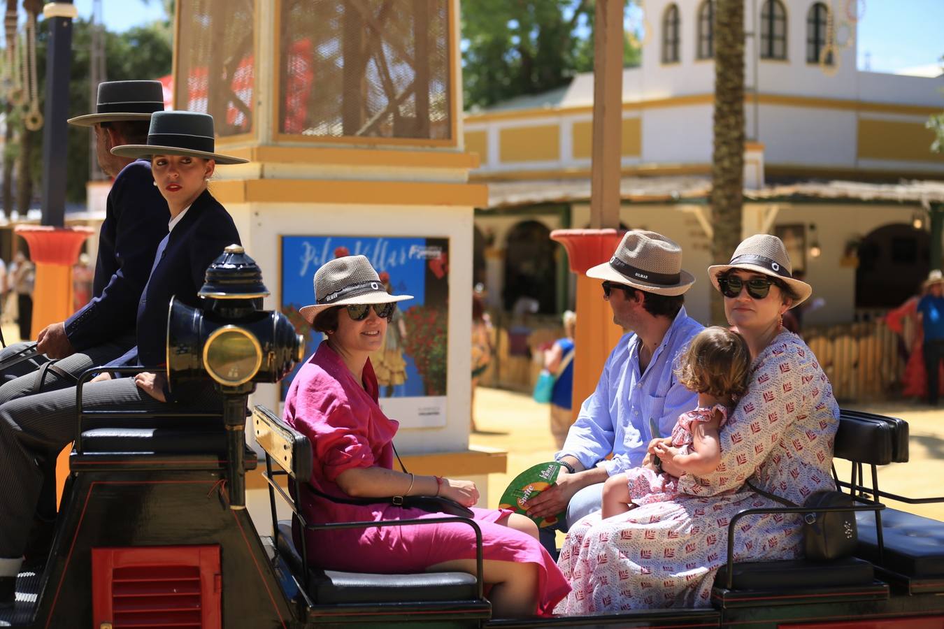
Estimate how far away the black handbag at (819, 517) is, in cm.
366.6
